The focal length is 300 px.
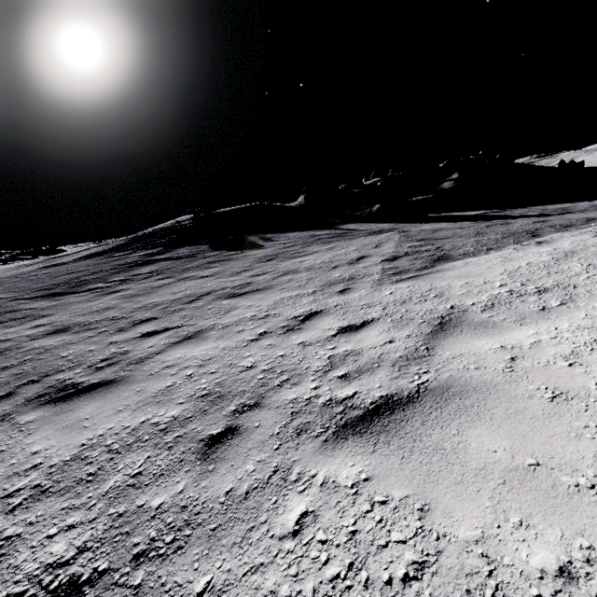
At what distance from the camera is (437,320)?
3697mm

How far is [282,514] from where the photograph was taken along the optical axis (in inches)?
70.4

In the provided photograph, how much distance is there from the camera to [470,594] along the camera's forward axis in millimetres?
1178

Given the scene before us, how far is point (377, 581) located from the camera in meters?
1.32

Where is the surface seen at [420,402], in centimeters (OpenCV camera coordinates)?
(93, 79, 227)

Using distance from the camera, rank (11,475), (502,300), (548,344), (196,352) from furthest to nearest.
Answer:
1. (196,352)
2. (502,300)
3. (11,475)
4. (548,344)

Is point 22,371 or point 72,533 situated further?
point 22,371

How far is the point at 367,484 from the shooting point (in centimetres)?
178

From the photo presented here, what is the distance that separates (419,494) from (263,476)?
105 centimetres

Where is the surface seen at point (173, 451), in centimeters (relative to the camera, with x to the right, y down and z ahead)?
(-107, 131, 257)

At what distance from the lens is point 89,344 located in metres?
5.91

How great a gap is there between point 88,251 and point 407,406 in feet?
87.9

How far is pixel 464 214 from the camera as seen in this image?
65.9 ft

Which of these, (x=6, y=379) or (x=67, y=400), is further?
(x=6, y=379)

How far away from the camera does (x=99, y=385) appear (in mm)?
4191

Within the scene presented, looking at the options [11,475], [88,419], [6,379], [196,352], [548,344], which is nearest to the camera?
[548,344]

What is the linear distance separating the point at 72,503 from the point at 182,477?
86cm

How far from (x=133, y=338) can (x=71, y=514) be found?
4.13 meters

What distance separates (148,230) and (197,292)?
745 inches

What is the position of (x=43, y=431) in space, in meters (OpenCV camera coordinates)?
(-2.87, 1.50, 3.36)

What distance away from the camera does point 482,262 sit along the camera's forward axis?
5.74 metres

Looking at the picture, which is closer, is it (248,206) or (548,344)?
(548,344)

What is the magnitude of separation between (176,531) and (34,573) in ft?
2.82
